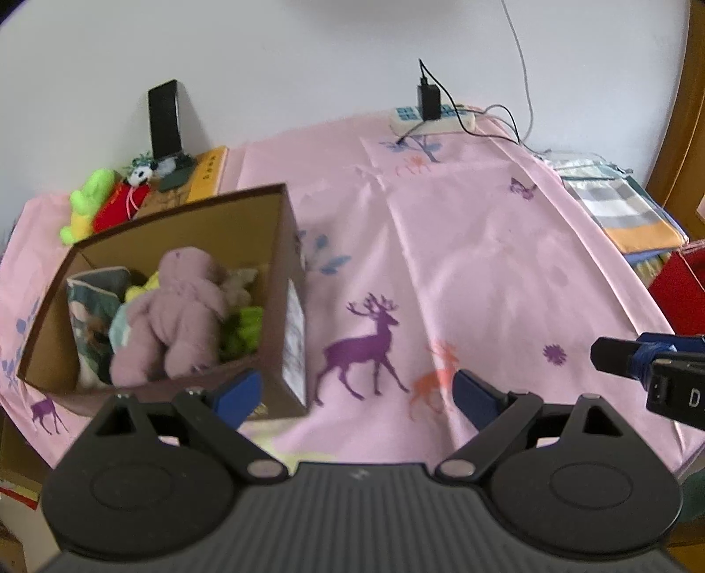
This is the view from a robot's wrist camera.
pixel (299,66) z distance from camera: 529 millimetres.
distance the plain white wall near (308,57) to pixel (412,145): 280 millimetres.
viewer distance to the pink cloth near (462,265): 363 millimetres.
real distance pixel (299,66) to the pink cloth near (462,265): 509 millimetres.
